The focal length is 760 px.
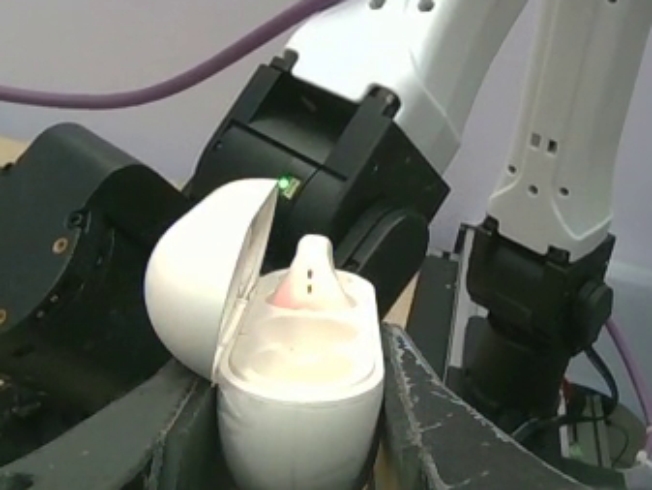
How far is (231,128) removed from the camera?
275 millimetres

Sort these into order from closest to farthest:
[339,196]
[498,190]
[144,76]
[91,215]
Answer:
1. [91,215]
2. [339,196]
3. [498,190]
4. [144,76]

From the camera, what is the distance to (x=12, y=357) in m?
0.19

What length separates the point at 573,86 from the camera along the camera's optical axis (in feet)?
1.29

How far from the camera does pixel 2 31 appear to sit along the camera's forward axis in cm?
83.2

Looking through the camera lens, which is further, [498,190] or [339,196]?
[498,190]

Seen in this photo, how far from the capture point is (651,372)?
2.005 ft

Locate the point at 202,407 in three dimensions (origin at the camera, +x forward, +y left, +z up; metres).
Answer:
(0.100, 0.016, -0.021)

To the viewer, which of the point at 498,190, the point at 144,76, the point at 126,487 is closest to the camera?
the point at 126,487

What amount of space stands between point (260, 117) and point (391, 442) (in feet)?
0.65

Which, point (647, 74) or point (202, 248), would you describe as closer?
point (202, 248)

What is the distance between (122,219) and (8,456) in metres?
0.10

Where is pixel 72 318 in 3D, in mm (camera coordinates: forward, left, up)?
(193, 64, -18)

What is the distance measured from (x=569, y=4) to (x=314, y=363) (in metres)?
0.33

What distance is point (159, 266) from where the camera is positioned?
11.1cm

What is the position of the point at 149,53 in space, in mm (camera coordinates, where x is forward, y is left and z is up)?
(801, 187, 204)

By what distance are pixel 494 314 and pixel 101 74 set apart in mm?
534

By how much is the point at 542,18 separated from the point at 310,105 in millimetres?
185

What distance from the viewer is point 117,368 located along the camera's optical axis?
0.690 ft

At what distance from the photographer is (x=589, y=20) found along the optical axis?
1.226ft

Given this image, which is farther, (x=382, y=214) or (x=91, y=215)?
(x=382, y=214)

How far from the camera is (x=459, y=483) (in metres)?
0.07

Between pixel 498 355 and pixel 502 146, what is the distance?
1.027 feet
